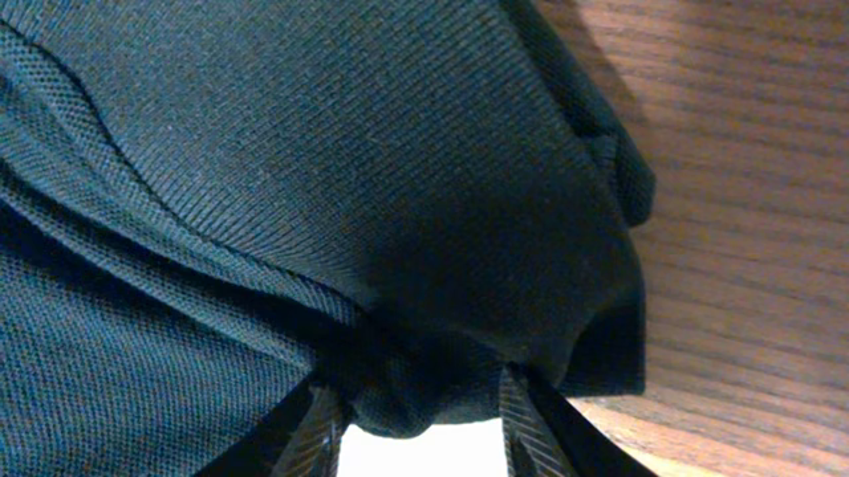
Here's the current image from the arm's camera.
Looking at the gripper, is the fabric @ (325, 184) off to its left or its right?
left
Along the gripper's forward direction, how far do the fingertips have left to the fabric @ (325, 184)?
about 0.7 centimeters
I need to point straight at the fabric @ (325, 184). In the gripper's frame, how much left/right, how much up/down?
1.8 centimeters left, 4.6 centimeters up
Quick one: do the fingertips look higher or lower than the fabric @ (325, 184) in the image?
lower
